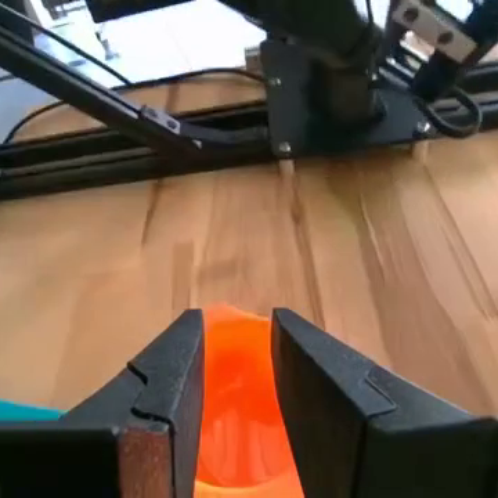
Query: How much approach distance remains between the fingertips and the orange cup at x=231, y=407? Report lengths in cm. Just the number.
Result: 10.7
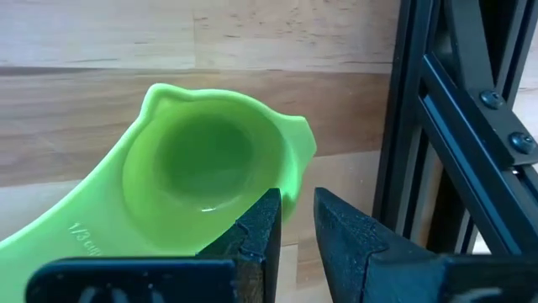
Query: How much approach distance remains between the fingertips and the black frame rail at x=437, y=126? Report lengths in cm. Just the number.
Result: 3.1
